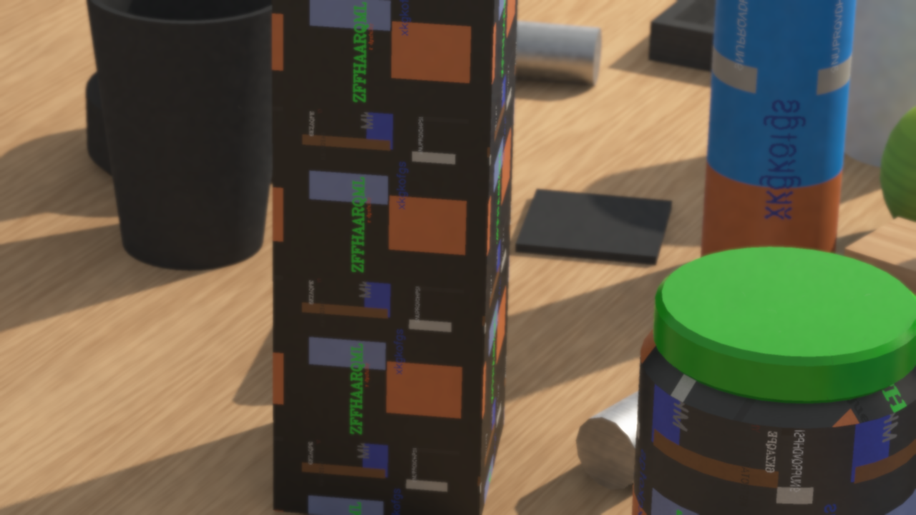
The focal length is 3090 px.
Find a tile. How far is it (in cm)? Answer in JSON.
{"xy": [595, 227], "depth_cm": 125.8}
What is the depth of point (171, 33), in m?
1.17
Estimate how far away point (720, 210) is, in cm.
120.1
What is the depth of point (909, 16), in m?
1.29
